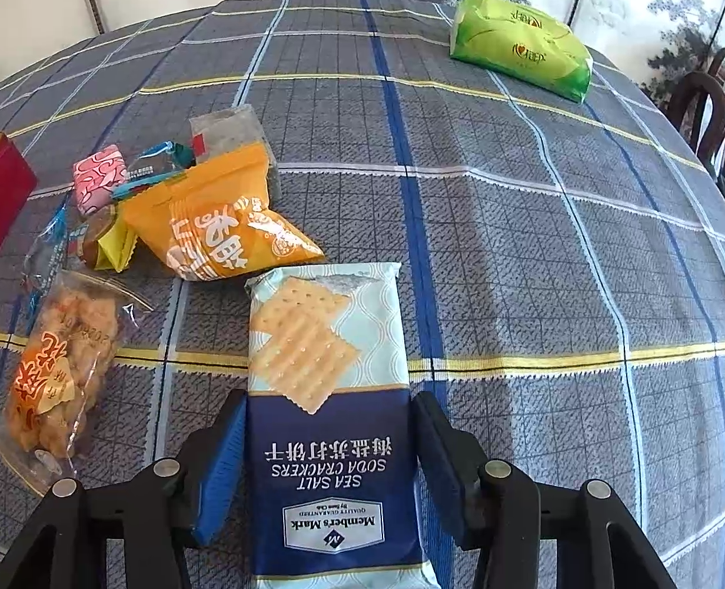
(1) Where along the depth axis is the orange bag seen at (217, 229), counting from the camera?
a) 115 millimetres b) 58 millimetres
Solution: a)
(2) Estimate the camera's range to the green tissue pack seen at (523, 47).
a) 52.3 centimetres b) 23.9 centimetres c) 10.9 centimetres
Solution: b)
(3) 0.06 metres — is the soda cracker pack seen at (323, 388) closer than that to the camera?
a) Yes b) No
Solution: b)
